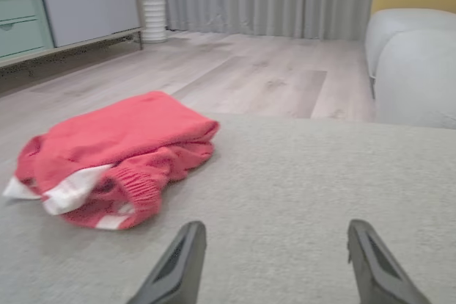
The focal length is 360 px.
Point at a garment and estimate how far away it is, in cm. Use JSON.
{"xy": [97, 167], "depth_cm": 24.5}
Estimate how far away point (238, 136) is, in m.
0.392
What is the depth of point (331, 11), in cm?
330.0
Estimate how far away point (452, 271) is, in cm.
21.3
